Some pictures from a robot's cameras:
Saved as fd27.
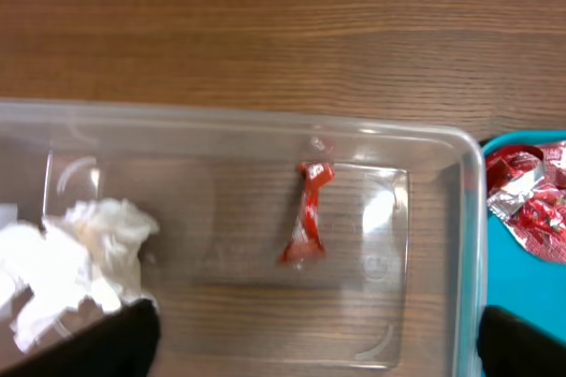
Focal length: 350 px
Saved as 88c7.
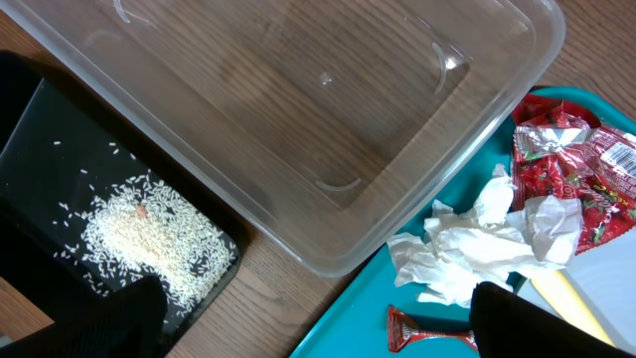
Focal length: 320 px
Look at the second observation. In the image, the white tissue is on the right.
